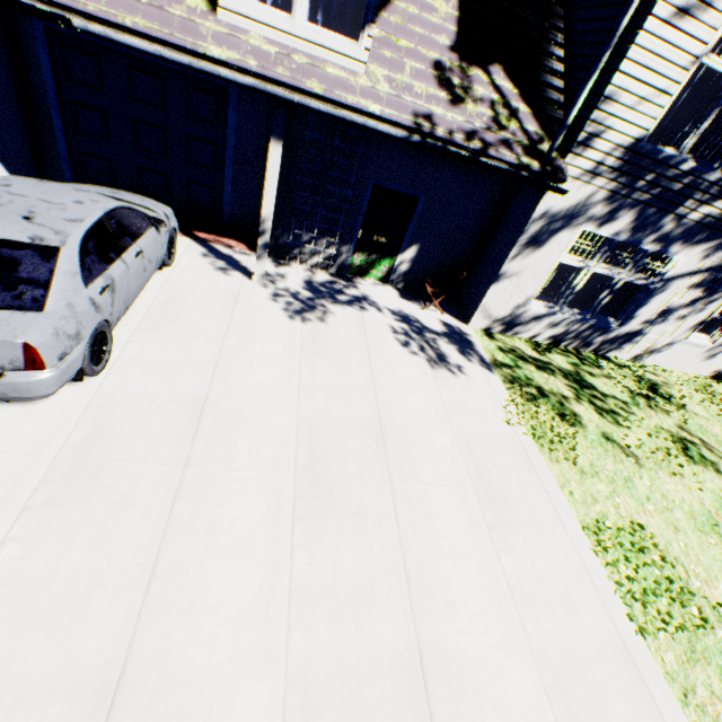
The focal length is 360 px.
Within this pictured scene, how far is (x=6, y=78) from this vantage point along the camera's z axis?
6.56 metres

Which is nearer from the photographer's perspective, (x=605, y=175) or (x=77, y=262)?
(x=77, y=262)

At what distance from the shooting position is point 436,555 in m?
4.18

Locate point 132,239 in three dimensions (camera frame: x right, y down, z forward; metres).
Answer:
(-3.32, -1.76, 5.24)

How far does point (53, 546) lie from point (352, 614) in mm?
2789

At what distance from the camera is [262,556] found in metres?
3.64

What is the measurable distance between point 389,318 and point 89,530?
19.9 ft

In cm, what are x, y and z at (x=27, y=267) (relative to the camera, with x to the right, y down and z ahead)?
(-347, -97, 376)

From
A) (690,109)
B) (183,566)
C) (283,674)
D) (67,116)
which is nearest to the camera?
(283,674)

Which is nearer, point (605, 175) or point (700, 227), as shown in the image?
point (605, 175)

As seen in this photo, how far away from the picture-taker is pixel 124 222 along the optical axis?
512cm

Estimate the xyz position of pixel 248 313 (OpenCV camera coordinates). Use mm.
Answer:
(-2048, -875, 6586)

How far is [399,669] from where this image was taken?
3.28 metres

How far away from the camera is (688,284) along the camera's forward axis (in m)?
8.51

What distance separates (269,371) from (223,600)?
309 cm

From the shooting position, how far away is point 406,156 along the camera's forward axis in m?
7.27

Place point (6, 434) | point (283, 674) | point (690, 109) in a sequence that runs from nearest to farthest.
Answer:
point (283, 674) < point (6, 434) < point (690, 109)

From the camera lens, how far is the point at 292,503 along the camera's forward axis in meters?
4.15

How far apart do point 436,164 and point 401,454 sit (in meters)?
5.91

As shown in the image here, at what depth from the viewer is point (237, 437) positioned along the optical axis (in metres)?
4.59

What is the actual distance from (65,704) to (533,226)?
29.0 feet

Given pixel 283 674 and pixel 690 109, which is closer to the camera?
pixel 283 674

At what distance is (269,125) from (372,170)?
253 centimetres
